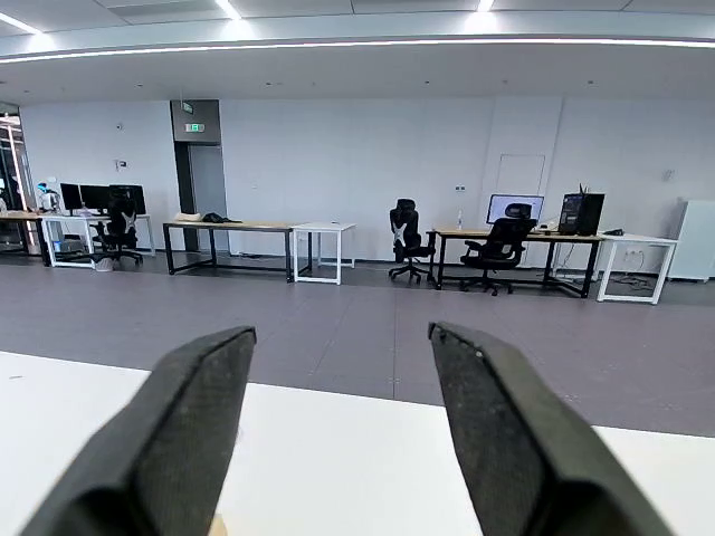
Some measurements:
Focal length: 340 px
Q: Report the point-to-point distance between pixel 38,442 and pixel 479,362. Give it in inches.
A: 20.6
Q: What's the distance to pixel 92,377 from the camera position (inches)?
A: 20.3
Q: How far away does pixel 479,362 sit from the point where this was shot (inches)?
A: 2.8
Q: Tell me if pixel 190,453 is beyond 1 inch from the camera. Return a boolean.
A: true
